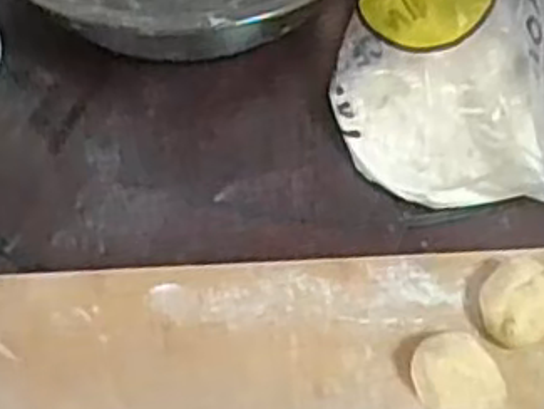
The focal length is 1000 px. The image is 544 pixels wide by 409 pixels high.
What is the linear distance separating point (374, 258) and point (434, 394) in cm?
9.3

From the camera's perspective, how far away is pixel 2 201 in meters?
0.62

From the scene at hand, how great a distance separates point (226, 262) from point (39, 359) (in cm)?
12.0

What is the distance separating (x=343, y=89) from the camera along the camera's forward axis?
61.9 centimetres

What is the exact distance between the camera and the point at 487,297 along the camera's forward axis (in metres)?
0.56

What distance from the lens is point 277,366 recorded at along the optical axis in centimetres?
55.6

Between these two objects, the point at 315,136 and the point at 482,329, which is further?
the point at 315,136

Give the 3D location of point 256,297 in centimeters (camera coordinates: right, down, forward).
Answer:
(-0.9, 5.3, 57.5)

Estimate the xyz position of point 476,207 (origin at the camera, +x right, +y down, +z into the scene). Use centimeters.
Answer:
(12.6, 0.2, 61.1)

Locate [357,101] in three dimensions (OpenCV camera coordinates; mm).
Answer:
(53, -64, 618)

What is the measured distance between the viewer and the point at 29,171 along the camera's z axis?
0.63 m

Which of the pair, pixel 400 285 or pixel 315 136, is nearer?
pixel 400 285

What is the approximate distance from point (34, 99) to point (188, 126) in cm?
10.3

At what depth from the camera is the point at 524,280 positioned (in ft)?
1.78

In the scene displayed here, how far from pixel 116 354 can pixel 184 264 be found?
6.9 cm

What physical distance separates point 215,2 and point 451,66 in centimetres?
17.3

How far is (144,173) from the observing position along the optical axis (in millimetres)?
633

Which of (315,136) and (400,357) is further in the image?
(315,136)

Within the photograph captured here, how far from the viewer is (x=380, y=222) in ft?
2.04

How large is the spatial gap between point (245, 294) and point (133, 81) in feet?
0.59

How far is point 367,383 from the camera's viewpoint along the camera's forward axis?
55.2 cm
